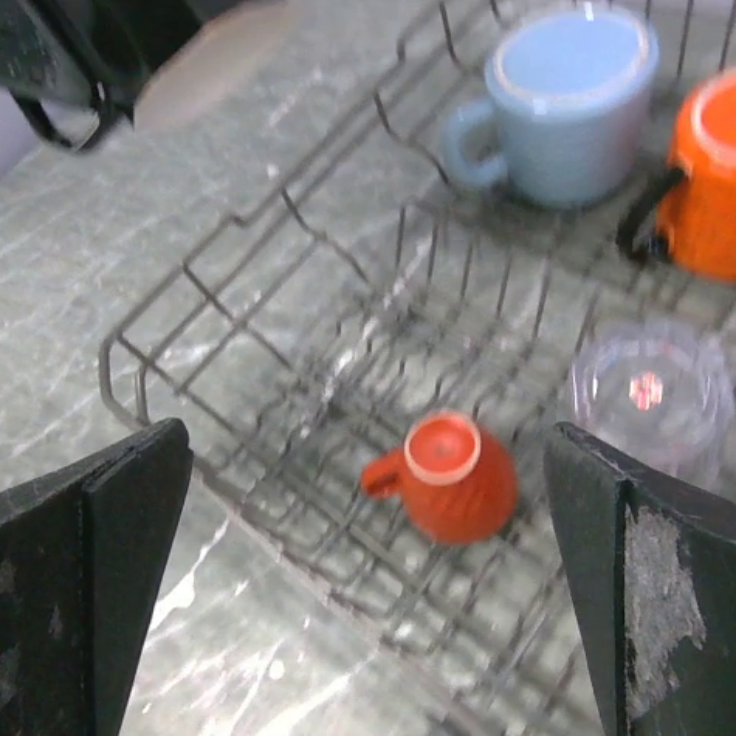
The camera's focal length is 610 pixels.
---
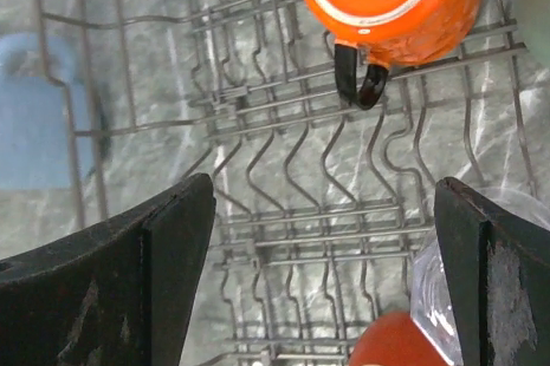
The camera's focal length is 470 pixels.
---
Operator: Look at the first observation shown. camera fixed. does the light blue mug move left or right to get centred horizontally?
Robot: Left.
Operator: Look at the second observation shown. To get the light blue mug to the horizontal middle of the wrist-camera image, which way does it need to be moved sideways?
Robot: Right.
